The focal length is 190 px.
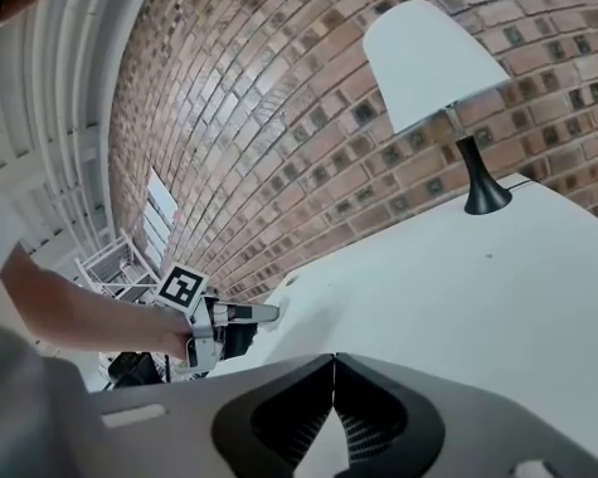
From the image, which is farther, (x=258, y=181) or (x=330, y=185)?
(x=258, y=181)

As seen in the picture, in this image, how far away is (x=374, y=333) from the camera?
0.706 feet

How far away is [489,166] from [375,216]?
318 mm

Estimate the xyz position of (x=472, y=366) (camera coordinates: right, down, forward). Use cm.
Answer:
(14.3, 10.6, 9.6)

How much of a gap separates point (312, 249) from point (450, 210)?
1.478 feet

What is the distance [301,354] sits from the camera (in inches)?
10.98

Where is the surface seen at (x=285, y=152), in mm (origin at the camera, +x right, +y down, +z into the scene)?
(-46, -255, 552)

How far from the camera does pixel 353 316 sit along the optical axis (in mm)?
277

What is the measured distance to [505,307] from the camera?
0.11 metres

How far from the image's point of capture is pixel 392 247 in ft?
1.26

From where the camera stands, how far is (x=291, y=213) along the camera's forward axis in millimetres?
645

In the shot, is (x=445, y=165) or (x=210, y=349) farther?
(x=445, y=165)

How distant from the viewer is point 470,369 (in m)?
0.10

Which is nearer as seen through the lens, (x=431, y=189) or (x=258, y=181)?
(x=431, y=189)

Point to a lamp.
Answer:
(434, 63)

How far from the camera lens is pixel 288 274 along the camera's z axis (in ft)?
2.50

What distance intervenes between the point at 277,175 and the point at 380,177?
0.32 m

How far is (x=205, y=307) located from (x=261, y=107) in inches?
21.60
